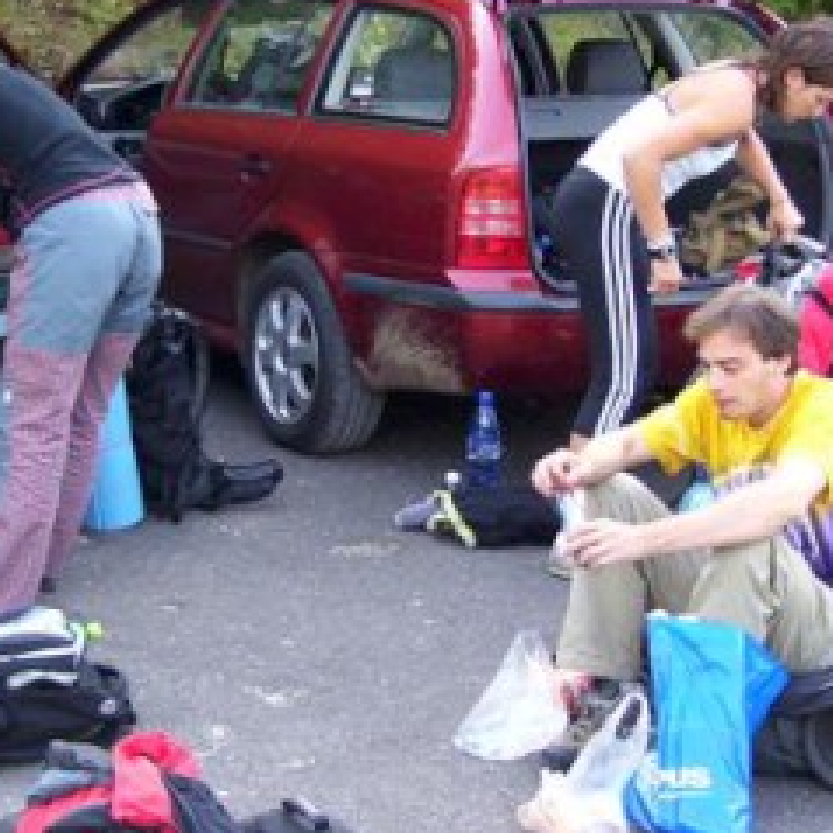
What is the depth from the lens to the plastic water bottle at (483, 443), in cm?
715.2
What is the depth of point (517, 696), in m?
5.328
